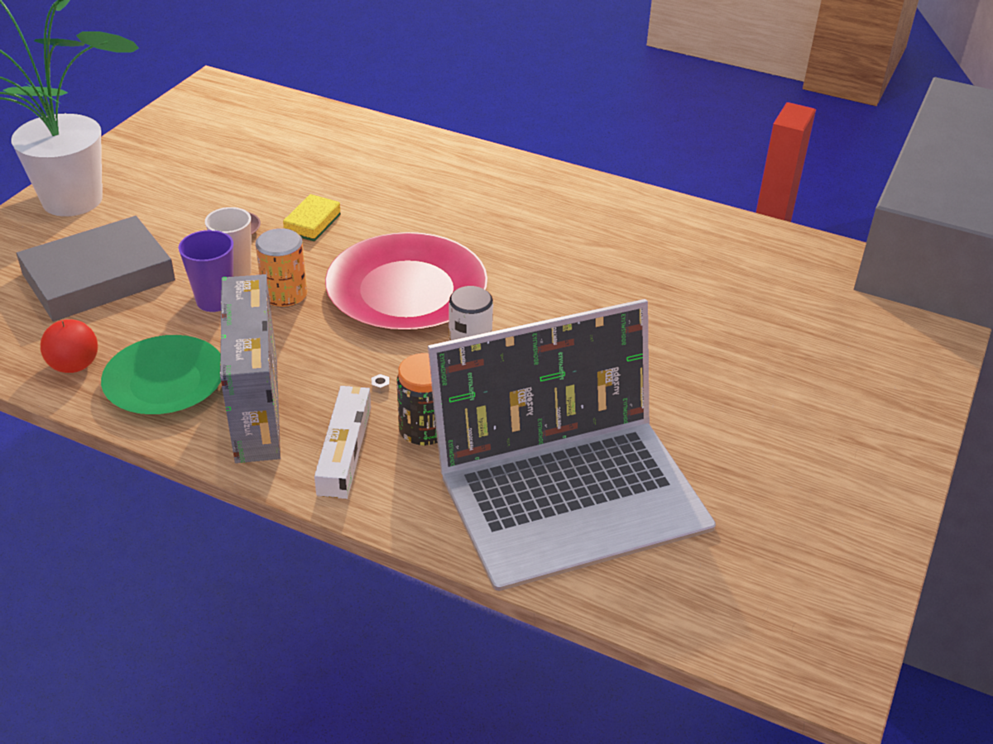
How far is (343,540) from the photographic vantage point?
1594mm

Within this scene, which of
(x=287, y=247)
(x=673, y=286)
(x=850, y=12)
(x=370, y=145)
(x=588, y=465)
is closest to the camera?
(x=588, y=465)

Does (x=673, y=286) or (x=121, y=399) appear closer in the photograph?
(x=121, y=399)

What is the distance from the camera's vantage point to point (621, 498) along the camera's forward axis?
1.635 meters

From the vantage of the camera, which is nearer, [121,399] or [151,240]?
[121,399]

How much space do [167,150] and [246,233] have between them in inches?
18.75

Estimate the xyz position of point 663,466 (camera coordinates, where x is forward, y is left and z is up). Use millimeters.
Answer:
(1683, -234, -133)

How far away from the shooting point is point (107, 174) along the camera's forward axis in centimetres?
224.5

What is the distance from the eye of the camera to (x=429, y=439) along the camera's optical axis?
170.5 centimetres

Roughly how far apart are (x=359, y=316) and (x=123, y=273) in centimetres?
39.3

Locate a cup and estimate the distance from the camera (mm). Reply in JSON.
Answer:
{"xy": [238, 233], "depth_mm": 1936}

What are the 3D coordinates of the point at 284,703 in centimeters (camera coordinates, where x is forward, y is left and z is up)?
(240.2, 42.5, -66.4)

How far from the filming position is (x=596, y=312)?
5.388 ft

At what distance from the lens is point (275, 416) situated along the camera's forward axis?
1638mm

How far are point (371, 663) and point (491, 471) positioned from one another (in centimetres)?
96.9

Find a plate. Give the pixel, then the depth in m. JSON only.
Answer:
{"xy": [162, 374], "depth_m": 1.816}

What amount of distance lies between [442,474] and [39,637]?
4.225 feet

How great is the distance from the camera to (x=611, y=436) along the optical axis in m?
1.728

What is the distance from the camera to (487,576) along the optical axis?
1539 millimetres
